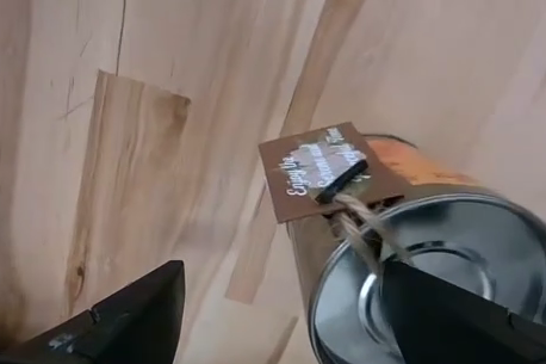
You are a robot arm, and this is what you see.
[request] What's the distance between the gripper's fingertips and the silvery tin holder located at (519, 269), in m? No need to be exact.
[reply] 0.07
